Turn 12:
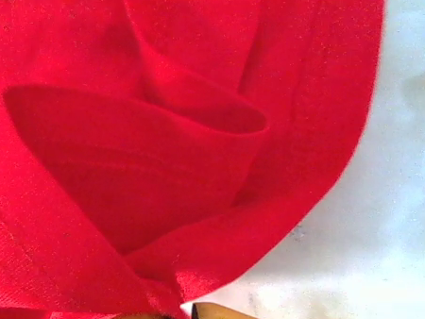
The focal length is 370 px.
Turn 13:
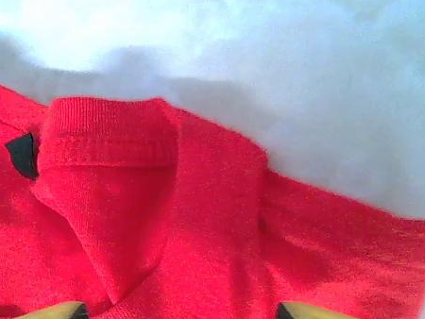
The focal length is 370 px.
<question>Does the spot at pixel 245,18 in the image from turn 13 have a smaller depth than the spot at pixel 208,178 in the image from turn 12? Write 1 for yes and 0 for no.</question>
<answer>0</answer>
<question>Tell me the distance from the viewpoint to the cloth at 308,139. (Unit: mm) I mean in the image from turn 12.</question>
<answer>117</answer>
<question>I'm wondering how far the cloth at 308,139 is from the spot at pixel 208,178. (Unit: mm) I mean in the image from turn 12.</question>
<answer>33</answer>
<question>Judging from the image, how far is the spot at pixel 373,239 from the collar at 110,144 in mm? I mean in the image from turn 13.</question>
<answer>87</answer>
